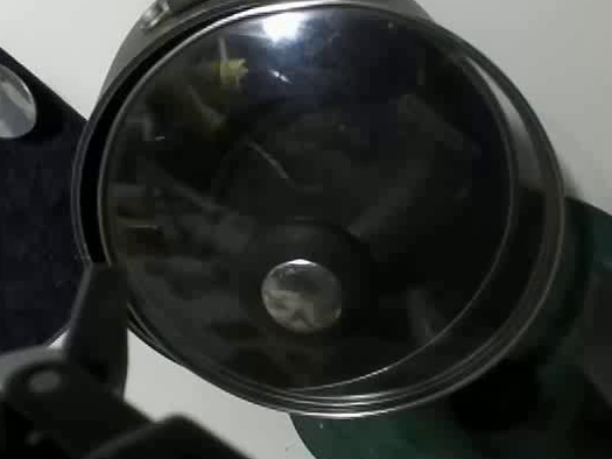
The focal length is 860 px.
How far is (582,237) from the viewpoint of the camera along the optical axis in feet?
1.622

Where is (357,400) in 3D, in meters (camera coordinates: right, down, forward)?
(0.021, 0.074, 0.381)

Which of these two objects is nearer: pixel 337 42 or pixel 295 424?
pixel 337 42

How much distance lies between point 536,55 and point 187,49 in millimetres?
210

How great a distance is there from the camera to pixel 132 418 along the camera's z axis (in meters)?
0.105

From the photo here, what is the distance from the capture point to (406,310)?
1.194 feet

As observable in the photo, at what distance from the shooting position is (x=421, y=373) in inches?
15.01

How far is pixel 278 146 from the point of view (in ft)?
1.095

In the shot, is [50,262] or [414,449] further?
[414,449]

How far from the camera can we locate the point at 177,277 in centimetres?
35.7

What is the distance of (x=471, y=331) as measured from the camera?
37.5 cm

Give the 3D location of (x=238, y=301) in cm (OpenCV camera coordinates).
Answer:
(-2.9, 3.0, 35.9)

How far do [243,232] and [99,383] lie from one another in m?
0.234

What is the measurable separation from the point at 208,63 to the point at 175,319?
0.373 ft

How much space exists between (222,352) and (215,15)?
14.5 centimetres

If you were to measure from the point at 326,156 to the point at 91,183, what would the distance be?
3.80 inches

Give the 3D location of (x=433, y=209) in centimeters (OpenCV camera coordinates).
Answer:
(4.9, -0.8, 34.6)

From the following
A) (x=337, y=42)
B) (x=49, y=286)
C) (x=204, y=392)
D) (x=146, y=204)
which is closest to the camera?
(x=337, y=42)

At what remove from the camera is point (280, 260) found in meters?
0.346

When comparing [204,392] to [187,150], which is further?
[204,392]

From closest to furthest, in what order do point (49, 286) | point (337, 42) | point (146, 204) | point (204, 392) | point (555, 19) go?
point (337, 42)
point (146, 204)
point (555, 19)
point (49, 286)
point (204, 392)

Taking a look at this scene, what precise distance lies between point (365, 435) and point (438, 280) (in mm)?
219

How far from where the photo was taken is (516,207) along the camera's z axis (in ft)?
1.138
